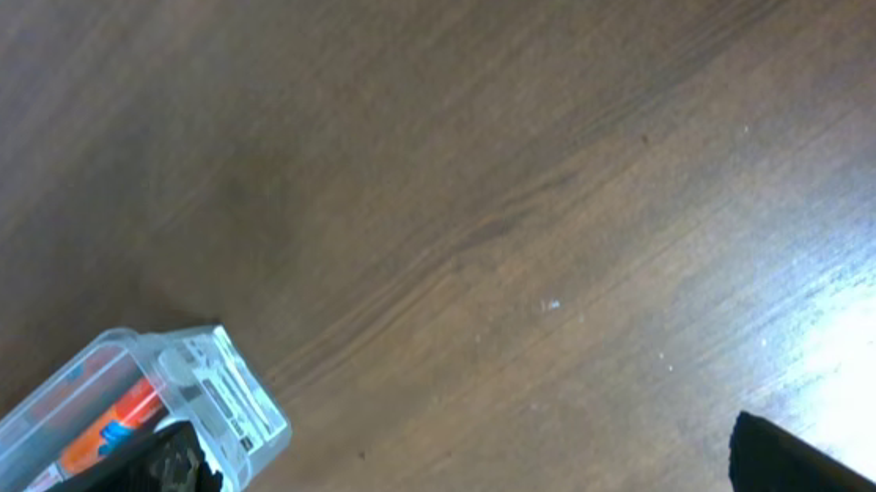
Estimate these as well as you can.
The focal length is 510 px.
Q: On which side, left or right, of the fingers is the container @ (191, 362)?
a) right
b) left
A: b) left
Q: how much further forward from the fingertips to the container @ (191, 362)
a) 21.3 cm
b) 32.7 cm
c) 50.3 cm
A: a) 21.3 cm
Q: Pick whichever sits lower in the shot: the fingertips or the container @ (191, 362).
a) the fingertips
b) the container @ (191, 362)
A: a) the fingertips
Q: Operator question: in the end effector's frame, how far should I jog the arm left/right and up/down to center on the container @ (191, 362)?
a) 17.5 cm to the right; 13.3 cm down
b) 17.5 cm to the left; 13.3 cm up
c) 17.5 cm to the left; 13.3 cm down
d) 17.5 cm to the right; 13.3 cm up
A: c) 17.5 cm to the left; 13.3 cm down
